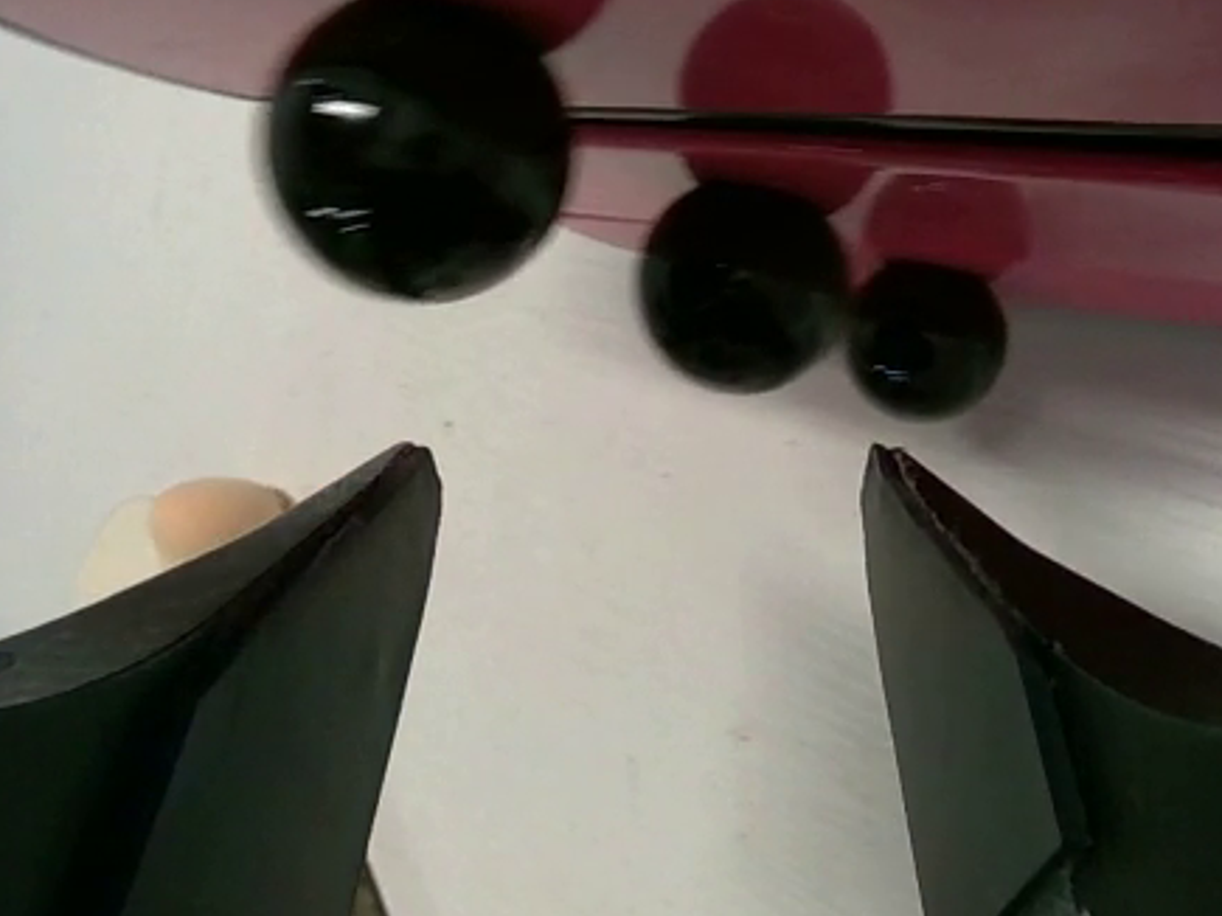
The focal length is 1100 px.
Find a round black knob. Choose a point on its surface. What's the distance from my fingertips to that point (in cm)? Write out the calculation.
Where the fingertips would meet: at (647, 476), depth ≈ 14.9 cm
Round black knob: at (417, 113), depth ≈ 9.7 cm
Forward = object depth - fingertip depth = 9.7 - 14.9 = -5.2 cm
Right of the fingertips ≈ -1.8 cm
Down from the fingertips ≈ -3.8 cm
Straight-line distance = sqrt(forward^2 + right^2 + down^2) = sqrt((-5.2)^2 + (-1.8)^2 + (-3.8)^2) = 6.7 cm
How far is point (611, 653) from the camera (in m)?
0.274
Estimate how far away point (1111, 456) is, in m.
0.210
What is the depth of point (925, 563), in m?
0.112
